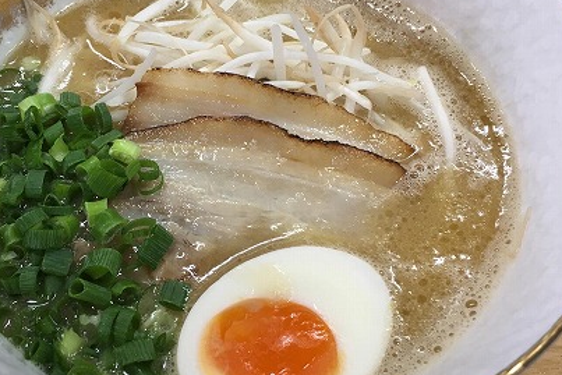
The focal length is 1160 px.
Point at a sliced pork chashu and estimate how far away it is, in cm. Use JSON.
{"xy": [253, 102], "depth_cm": 32.9}
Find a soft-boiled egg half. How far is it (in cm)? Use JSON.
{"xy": [285, 335], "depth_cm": 28.3}
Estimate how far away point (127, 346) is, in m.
0.283
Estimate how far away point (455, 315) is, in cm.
29.5
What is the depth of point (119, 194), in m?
0.311
